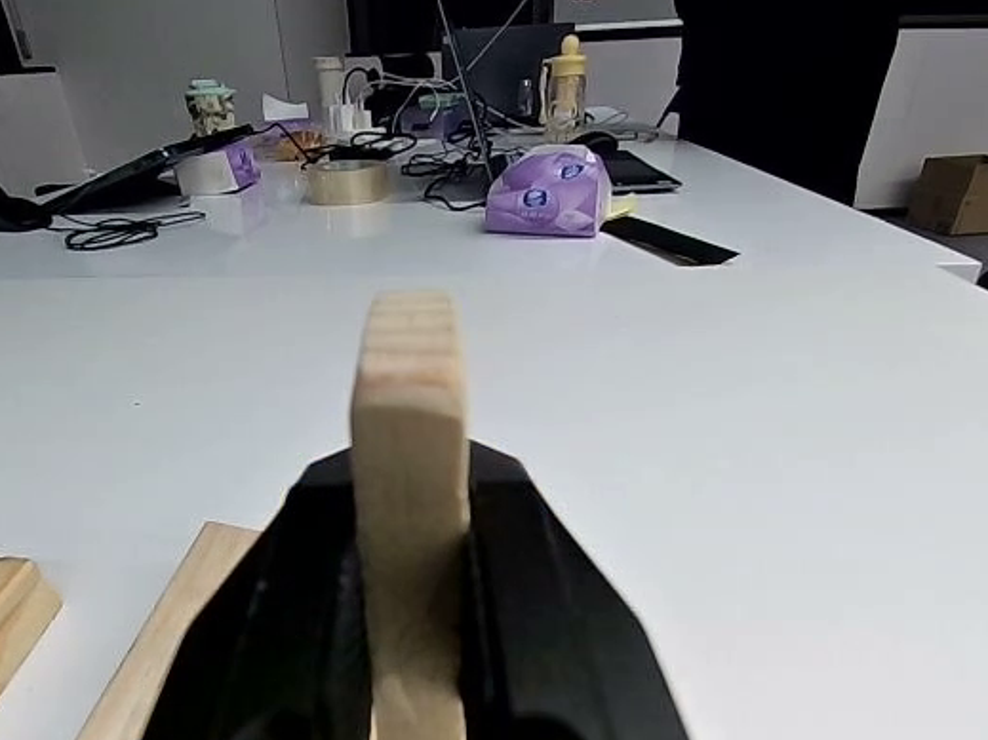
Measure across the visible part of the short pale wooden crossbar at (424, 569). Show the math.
Physical size: about 1.2 cm
Opposite edges: (361, 570), (458, 569)
Size in the image = sqrt((458 - 361)^2 + (570 - 569)^2) = 97 px
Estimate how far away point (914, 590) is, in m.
0.177
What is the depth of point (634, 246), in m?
0.483
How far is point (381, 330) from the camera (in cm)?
7.1
